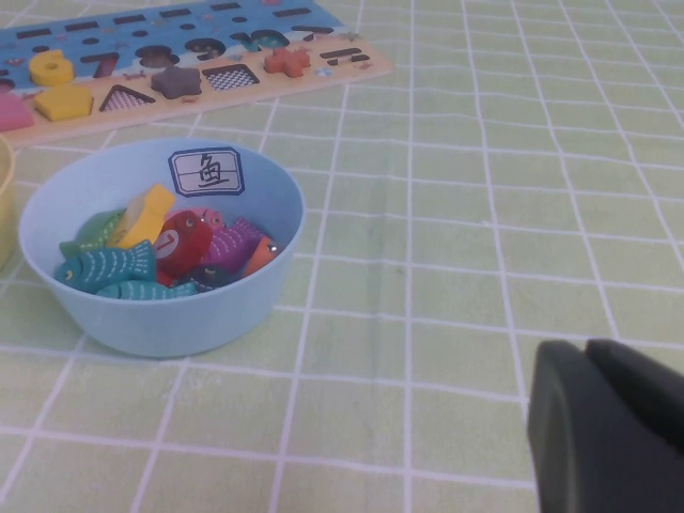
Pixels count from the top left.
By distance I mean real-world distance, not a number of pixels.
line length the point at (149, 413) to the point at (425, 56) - 39.1cm.
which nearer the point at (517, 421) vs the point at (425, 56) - The point at (517, 421).
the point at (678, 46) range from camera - 58.0cm.
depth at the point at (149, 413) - 26.2cm.
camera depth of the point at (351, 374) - 28.1cm.
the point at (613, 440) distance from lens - 8.0cm.
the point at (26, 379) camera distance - 27.2cm.
